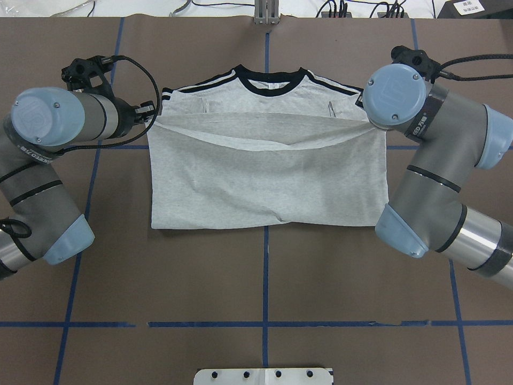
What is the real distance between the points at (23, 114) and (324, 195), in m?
0.577
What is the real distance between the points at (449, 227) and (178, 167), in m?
0.595
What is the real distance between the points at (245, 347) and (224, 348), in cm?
4.1
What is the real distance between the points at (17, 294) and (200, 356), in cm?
40.1
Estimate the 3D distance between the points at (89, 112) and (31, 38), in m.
0.693
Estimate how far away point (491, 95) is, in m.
0.961
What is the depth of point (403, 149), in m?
0.899
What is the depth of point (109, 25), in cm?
102.6
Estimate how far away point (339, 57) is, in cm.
99.1
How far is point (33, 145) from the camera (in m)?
0.514
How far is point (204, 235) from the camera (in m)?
0.824
